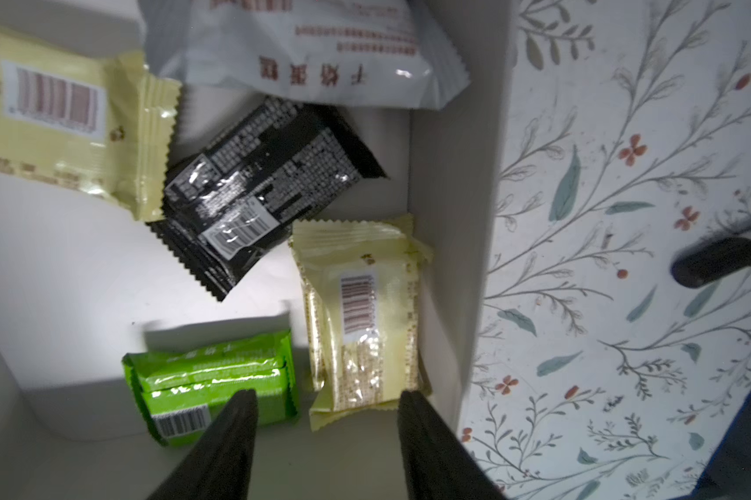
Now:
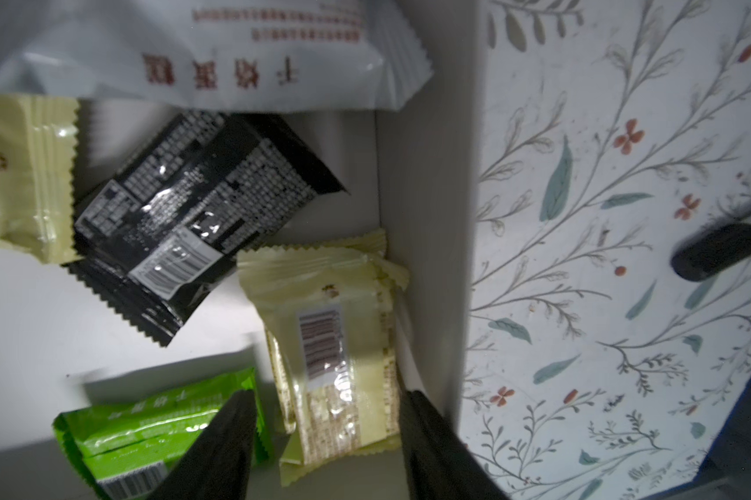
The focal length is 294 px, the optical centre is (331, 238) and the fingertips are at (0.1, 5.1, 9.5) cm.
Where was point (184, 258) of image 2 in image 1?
[248, 224]
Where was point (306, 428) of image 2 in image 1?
[338, 377]
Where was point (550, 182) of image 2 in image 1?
[559, 186]
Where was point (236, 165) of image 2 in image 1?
[302, 148]
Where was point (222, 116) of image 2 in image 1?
[296, 108]
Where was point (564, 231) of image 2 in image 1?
[570, 232]
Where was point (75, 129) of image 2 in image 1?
[175, 112]
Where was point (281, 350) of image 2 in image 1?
[320, 309]
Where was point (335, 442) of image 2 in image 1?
[361, 394]
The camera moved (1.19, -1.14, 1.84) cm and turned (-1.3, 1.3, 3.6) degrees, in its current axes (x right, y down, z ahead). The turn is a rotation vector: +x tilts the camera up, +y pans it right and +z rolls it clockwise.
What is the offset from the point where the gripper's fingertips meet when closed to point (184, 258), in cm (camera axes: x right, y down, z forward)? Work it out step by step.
Same point in image 1: (248, 224)
Lens distortion: small
Corrected for the turn = (248, 224) rotated by (1.3, -1.3, -3.6) degrees = (240, 223)
Parallax in x = 240 - 184 = 56 px
Pixels from centre = 240 - 331 = -91 px
Depth = (focal length * move right - pixels from centre * move ahead) / parallax = (294 * 1.19 - (-91) * 1.84) / 56 = (349.86 - (-167.44)) / 56 = 517.3 / 56 = 9.2 cm
Right of the camera = (x - centre x) * depth / focal length = (184 - 331) * 9.2 / 294 = -4.6 cm
Down from the camera = (y - centre y) * depth / focal length = (258 - 238) * 9.2 / 294 = 0.6 cm
Offset = (right, down, depth) - fingertips = (-4.6, 0.6, 9.2) - (0.1, 5.1, 9.5) = (-4.7, -4.5, -0.3) cm
Between the fingers? no
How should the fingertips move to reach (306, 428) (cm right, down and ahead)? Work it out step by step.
Same point in image 1: (338, 377)
Lens distortion: small
Corrected for the turn = (338, 377) rotated by (1.3, -1.3, -3.6) degrees = (340, 368)
Parallax in y = 368 - 428 = -60 px
Pixels from centre = 368 - 238 = 130 px
Depth = (focal length * move down - pixels from centre * move ahead) / parallax = (294 * (-1.14) - 130 * 1.84) / (-60) = (-335.16 - 239.2) / (-60) = -574.36 / (-60) = 9.6 cm
Right of the camera ≈ -0.8 cm
Down from the camera ≈ 5.8 cm
Offset = (right, down, depth) - fingertips = (-0.8, 5.8, 9.6) - (0.1, 5.1, 9.5) = (-0.9, 0.7, 0.1) cm
Between the fingers? yes
